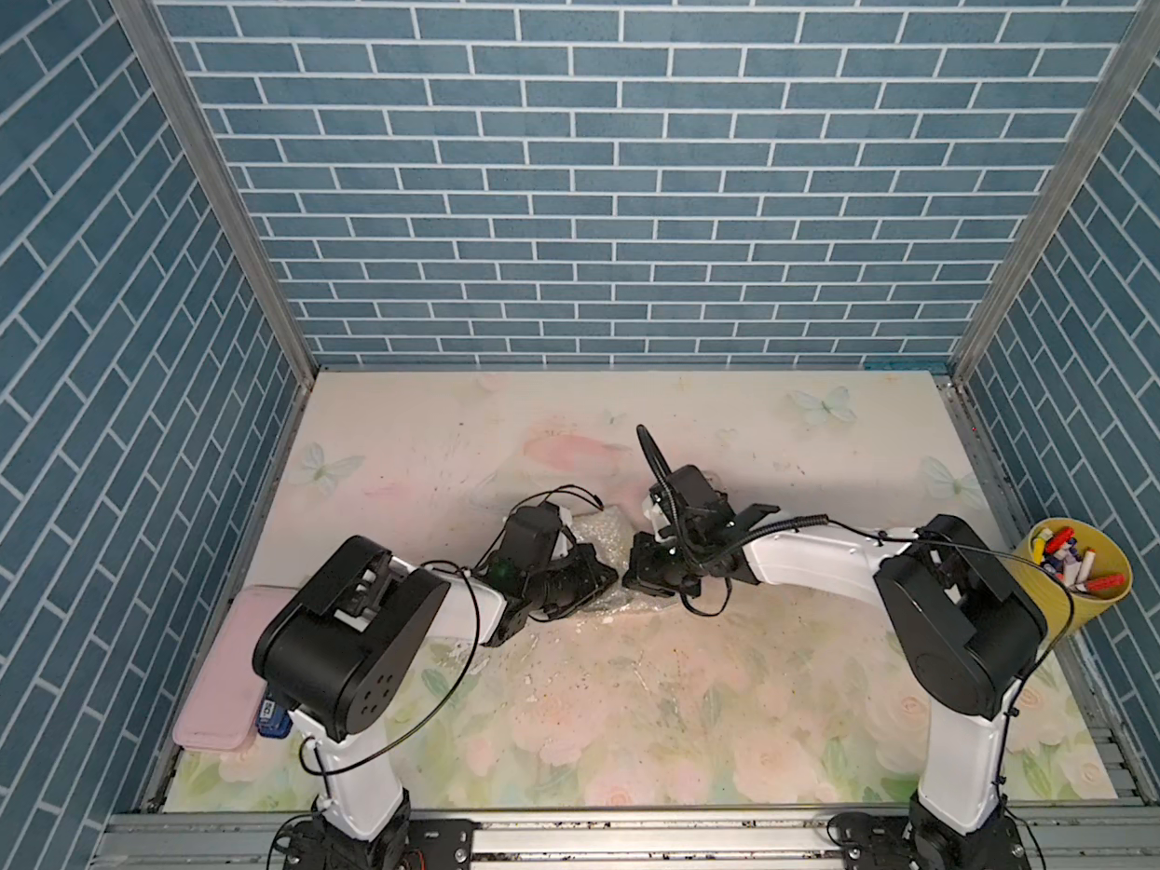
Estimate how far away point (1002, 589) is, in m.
0.531
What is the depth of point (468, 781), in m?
0.807
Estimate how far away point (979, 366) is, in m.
1.235
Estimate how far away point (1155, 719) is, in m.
0.840
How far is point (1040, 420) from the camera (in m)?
1.056
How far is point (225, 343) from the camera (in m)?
1.025
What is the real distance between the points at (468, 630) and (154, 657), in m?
0.473
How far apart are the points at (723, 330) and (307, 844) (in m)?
0.944
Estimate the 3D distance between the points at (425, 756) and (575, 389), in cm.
62.8
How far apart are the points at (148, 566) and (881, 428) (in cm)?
109.1
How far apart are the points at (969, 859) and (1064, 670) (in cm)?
37.2
